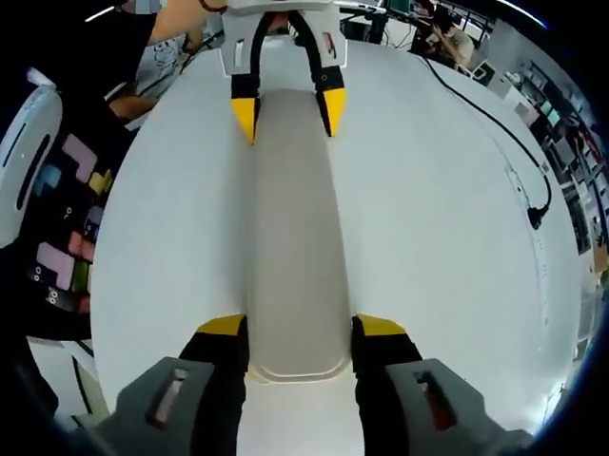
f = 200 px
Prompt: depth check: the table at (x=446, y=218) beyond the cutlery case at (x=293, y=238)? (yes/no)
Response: Yes.

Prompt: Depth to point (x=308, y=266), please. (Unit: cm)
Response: 10.2 centimeters.

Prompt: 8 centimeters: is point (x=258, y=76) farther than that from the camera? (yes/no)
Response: Yes.

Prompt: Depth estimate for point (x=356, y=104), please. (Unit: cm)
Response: 20.3 centimeters.

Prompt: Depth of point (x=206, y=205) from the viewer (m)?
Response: 0.151 meters.

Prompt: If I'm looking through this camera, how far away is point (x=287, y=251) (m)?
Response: 0.105 meters.

